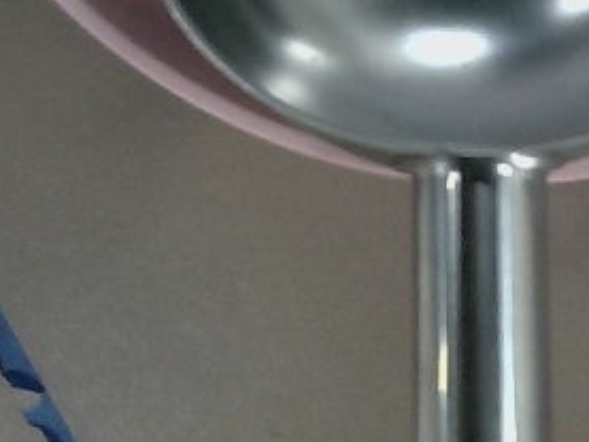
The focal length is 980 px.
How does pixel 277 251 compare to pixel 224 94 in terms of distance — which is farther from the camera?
pixel 277 251

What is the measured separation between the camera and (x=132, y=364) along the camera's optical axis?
0.926 feet

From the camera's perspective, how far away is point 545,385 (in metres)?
0.113

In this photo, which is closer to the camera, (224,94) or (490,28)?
(490,28)

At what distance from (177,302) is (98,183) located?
39 millimetres

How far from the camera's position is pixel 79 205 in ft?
0.894

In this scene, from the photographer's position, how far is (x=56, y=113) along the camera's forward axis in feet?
0.876

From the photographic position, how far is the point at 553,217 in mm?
251

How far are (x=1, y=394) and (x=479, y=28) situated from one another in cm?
20.8

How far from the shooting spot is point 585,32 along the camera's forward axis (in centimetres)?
13.0

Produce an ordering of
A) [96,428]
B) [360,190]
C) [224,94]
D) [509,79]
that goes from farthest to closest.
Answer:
[96,428], [360,190], [224,94], [509,79]

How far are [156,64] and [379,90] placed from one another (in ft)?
0.143

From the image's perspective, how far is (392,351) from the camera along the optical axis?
268mm

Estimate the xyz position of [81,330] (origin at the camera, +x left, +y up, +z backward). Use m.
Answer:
(0.059, -0.030, -0.282)

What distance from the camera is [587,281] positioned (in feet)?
0.830

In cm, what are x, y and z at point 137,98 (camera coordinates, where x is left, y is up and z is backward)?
(4.1, 3.2, -26.2)

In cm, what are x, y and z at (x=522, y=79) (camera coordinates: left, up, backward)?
(-3.0, 1.9, -12.9)

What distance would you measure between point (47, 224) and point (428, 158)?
172 millimetres

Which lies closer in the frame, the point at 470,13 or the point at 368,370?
the point at 470,13

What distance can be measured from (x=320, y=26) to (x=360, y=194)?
0.125m

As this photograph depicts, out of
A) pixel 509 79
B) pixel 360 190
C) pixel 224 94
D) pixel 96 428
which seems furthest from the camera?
pixel 96 428

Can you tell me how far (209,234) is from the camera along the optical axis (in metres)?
0.268

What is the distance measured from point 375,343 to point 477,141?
0.492 ft
